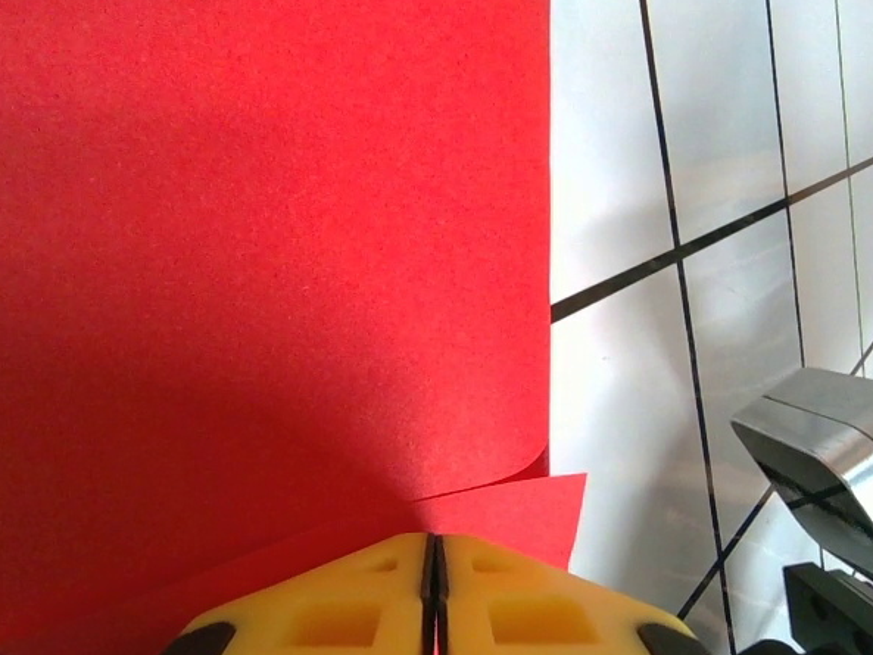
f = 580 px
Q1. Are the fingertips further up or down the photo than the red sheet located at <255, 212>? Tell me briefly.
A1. In the photo, the fingertips appear further down.

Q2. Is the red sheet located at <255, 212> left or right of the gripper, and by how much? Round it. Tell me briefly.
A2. Around 1 inch to the left.

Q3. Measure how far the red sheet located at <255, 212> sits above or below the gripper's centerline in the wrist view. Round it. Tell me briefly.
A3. A correction of 2 inches up.

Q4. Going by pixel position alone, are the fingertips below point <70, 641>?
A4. No.

